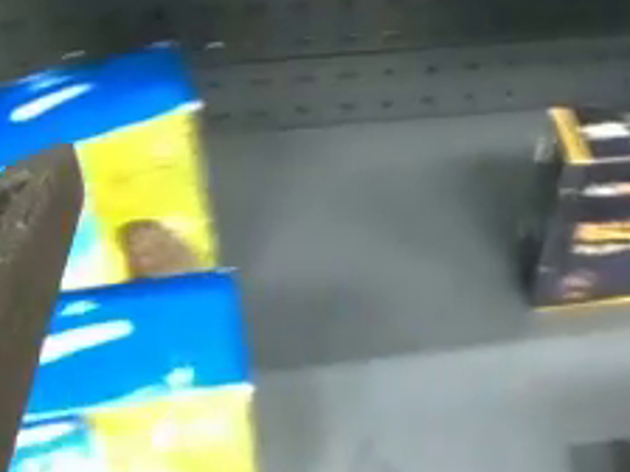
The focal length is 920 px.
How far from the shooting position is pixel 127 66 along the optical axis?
1.137ft

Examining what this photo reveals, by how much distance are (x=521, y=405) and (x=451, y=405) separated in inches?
1.26

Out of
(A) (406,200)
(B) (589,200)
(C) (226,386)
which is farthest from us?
(A) (406,200)

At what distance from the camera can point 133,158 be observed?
0.336m

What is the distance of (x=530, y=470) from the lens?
1.301 ft

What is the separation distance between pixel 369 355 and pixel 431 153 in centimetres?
14.5

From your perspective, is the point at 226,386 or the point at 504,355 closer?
the point at 226,386

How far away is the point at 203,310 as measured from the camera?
10.90 inches

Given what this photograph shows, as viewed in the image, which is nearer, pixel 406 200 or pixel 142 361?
pixel 142 361

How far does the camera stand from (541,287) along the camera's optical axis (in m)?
0.437

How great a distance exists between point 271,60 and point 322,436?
21.1cm

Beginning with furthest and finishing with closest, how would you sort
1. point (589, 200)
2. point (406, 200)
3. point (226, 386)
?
point (406, 200) > point (589, 200) > point (226, 386)

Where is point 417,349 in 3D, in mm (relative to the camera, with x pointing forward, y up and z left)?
(438, -53, -48)

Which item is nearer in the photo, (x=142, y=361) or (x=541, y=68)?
(x=142, y=361)

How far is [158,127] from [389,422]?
0.561 ft

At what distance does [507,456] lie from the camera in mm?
401

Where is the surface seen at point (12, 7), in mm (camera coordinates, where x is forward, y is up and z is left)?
(462, 115, 151)

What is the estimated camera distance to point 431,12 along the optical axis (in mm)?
487

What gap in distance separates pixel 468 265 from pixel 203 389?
0.787ft

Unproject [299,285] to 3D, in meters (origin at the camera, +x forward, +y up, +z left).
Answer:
(0.465, -0.024, 0.008)

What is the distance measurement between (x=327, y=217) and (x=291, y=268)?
4.0 cm

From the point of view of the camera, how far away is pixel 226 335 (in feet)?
0.890

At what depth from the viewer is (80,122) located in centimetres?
32.5
